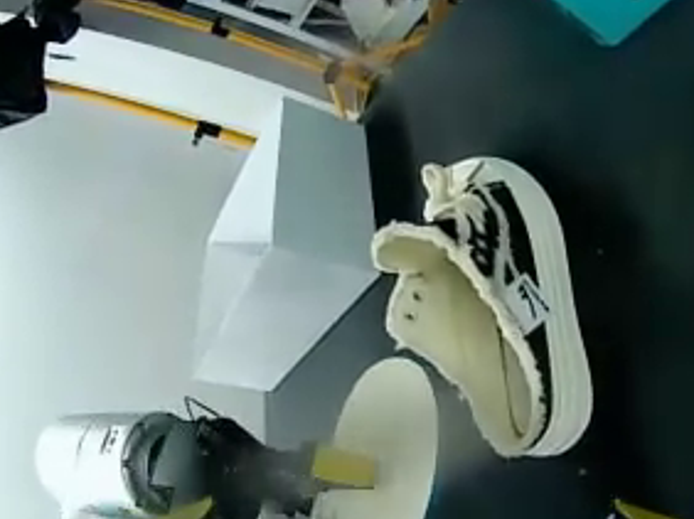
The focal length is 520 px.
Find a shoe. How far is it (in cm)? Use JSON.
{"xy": [481, 269], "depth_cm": 32.1}
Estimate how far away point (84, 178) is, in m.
1.717
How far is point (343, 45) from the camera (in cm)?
236.0
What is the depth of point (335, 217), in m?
0.623
